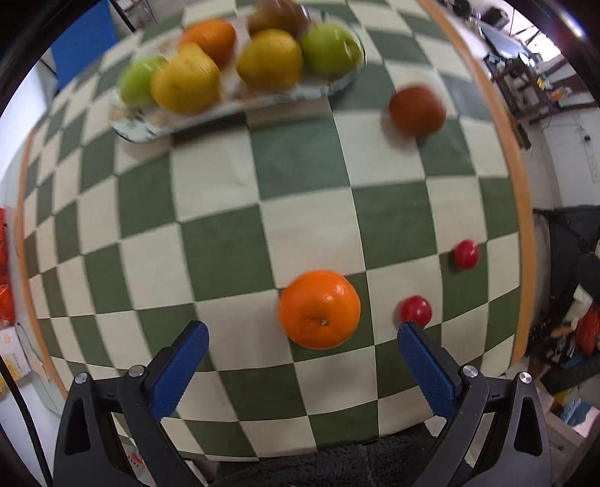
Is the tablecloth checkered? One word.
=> Yes
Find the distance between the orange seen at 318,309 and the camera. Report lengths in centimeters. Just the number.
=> 15.0
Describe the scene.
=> A gripper with blue pads hovers over a table with a green and white checkered cover. An orange fruit, two small red round items and a reddish-brown round item lie on it, and a platter of mixed fruit sits at the far side. Some cluttered items are visible around the table.
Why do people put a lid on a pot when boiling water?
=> A lid traps heat so the water boils faster.
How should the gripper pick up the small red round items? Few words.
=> Gently, with a light pinch.
